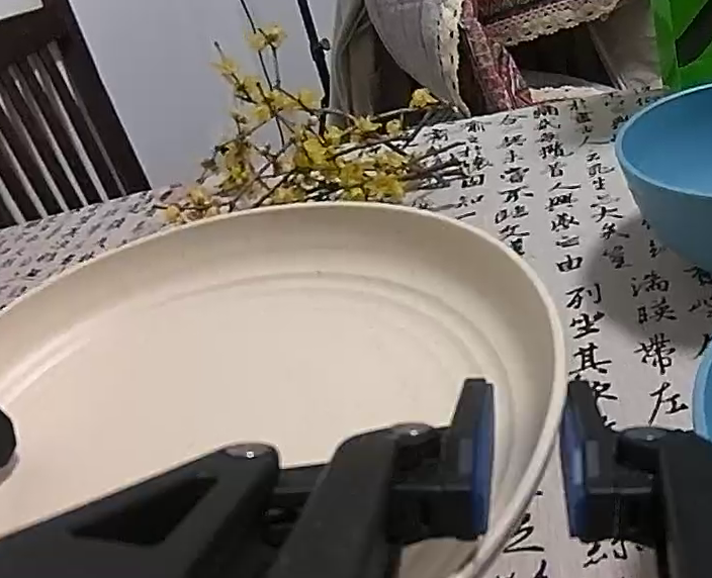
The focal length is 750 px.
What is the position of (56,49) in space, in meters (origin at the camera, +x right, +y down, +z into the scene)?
(-0.543, -0.397, 1.200)

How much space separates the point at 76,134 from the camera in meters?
1.227

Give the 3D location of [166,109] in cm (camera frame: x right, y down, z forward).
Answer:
(-42.7, -37.9, 158.9)

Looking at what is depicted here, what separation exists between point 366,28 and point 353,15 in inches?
1.32

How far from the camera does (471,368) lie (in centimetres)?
18.5

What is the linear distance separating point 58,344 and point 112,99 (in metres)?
1.284

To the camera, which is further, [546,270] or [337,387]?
[546,270]

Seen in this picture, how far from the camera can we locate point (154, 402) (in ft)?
0.701

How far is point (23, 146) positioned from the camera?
1.094m

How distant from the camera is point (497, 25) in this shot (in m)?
1.062

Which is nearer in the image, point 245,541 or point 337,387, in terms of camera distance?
point 245,541

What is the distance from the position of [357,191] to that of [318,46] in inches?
54.58

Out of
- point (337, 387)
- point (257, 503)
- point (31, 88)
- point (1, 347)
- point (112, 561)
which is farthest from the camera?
point (31, 88)

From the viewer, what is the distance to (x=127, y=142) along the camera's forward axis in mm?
1309

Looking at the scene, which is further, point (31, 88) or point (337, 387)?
point (31, 88)

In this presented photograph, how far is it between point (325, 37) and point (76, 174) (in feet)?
2.755

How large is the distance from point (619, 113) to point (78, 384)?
50.6 centimetres

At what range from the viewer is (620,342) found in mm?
357

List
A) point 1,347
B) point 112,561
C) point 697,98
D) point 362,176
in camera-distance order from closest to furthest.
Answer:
point 112,561 → point 1,347 → point 697,98 → point 362,176

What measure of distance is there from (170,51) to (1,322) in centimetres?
152.8

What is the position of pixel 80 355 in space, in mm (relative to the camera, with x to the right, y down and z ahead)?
(-91, 22, 234)

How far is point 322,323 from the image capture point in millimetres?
219

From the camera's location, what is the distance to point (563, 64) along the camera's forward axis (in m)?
1.190
